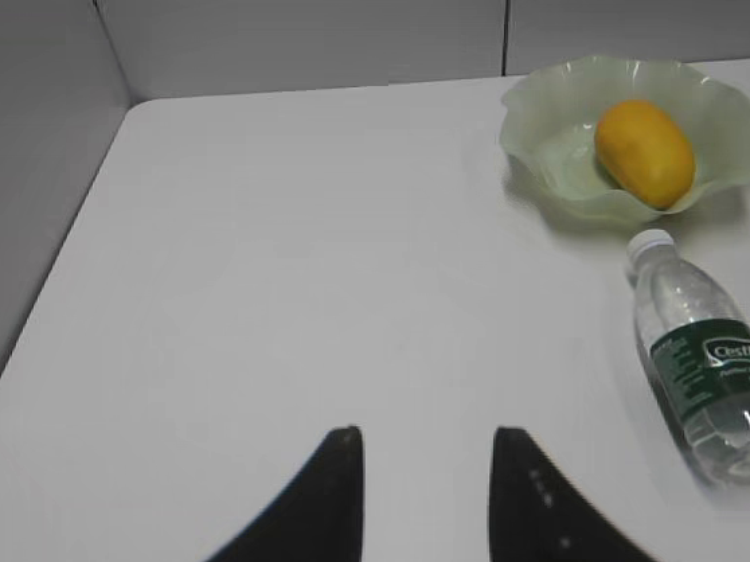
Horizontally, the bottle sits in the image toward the right.
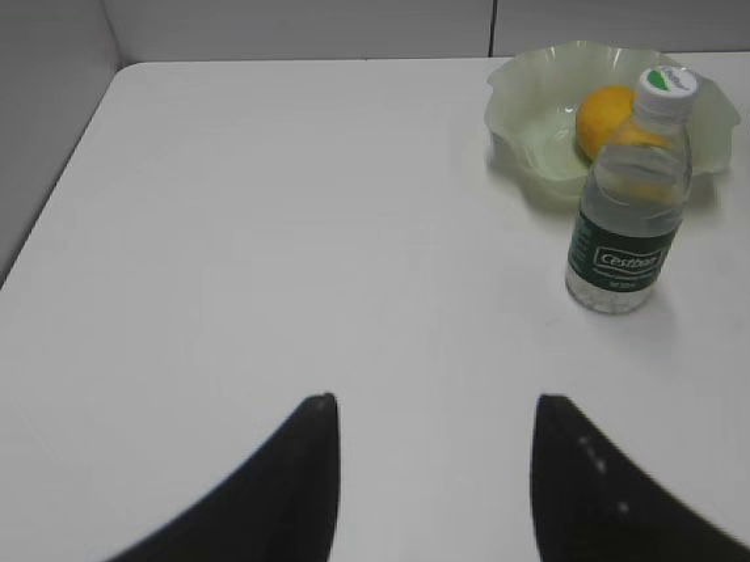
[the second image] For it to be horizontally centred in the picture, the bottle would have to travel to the left.
